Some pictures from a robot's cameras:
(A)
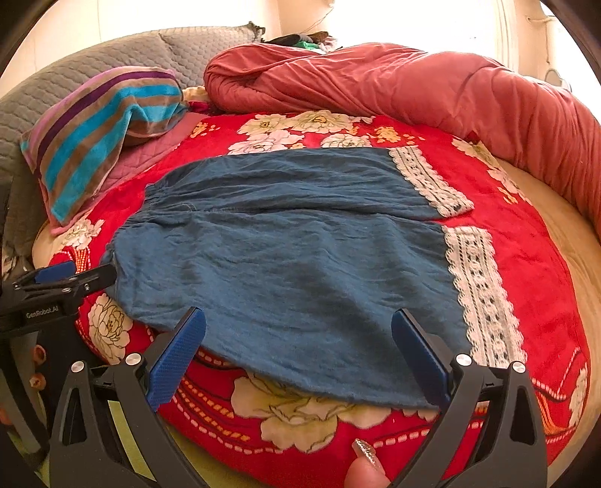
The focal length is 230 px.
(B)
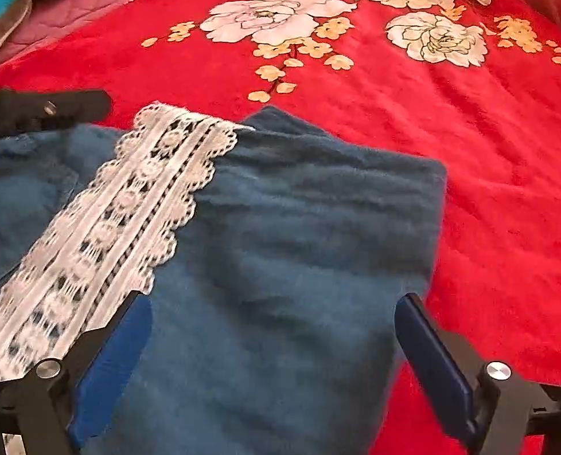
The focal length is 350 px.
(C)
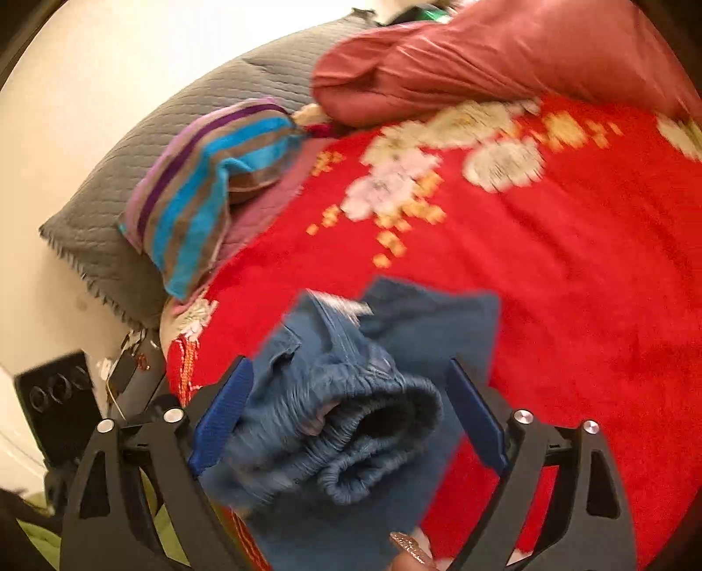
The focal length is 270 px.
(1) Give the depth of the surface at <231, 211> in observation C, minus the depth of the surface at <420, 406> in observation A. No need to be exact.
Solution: 53 centimetres
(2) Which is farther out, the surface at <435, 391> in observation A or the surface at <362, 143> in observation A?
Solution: The surface at <362, 143> in observation A
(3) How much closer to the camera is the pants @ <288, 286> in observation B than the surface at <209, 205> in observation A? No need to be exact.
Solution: 16 centimetres
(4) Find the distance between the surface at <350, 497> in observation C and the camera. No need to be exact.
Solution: About 11 centimetres
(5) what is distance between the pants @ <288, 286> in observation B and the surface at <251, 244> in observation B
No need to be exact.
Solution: About 2 centimetres
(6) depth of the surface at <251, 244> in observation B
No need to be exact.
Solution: About 14 centimetres
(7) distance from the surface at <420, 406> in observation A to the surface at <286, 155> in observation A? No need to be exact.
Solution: About 39 centimetres
